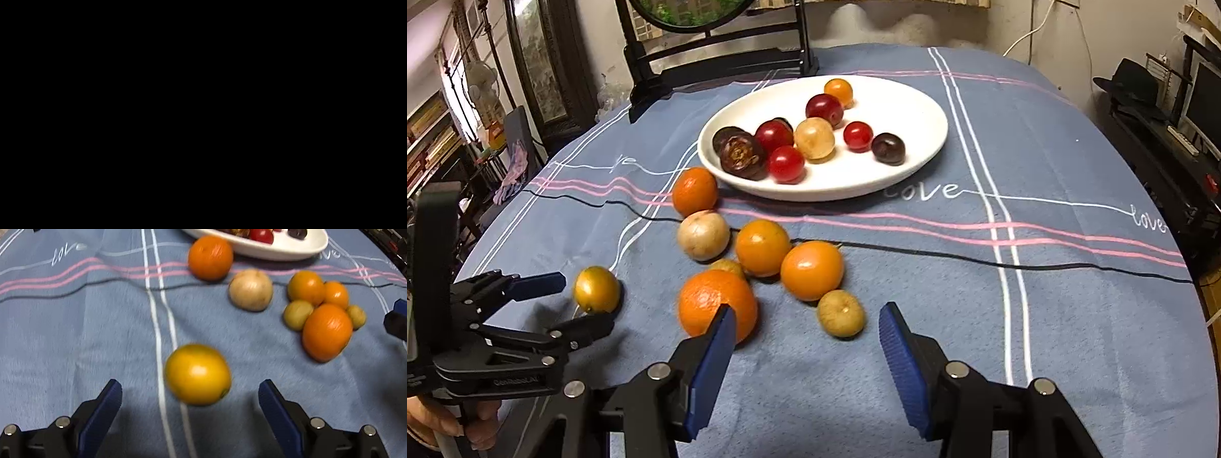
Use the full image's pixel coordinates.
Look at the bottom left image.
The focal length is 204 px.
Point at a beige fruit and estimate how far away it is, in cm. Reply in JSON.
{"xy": [250, 289], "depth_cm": 16.4}
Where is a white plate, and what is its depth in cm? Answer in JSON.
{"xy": [305, 250], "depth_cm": 18.9}
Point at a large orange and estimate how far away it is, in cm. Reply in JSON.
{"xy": [326, 332], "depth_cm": 12.7}
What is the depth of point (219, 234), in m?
0.19
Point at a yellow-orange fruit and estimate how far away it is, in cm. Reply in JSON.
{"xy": [198, 374], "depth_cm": 10.8}
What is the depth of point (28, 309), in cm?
16.9
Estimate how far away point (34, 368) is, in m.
0.13
